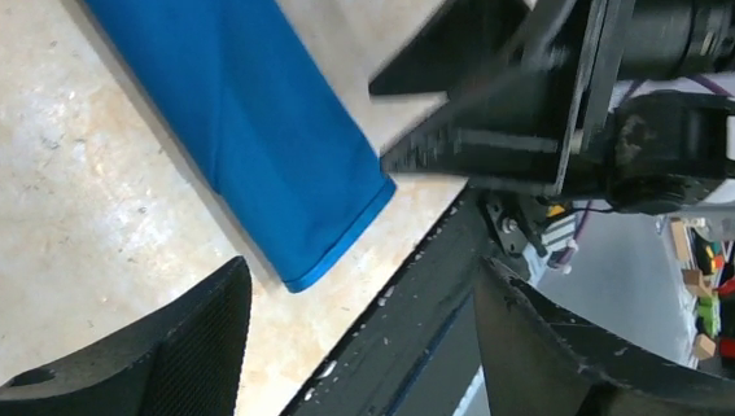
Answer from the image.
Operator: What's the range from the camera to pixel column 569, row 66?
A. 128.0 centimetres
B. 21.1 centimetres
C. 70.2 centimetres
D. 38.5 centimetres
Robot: B. 21.1 centimetres
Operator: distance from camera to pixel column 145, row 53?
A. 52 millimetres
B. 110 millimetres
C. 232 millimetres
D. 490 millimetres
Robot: C. 232 millimetres
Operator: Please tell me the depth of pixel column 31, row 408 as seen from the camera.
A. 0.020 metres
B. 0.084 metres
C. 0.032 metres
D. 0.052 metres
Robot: D. 0.052 metres
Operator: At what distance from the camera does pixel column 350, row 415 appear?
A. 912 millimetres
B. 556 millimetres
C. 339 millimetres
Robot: C. 339 millimetres
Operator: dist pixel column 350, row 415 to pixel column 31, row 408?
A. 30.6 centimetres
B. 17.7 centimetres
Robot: A. 30.6 centimetres
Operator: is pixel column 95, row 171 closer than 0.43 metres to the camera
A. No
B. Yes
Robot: B. Yes
